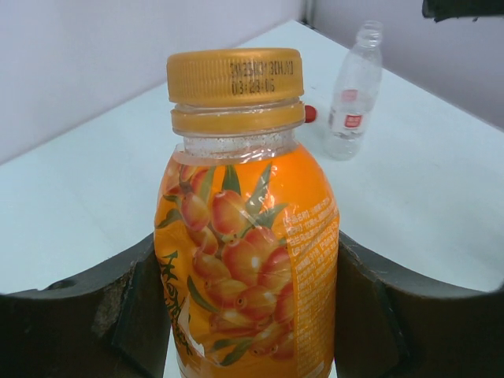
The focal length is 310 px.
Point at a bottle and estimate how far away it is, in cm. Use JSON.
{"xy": [246, 232], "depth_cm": 8.2}
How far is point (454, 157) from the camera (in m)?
0.548
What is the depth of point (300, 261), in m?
0.086
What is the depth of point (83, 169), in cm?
55.2
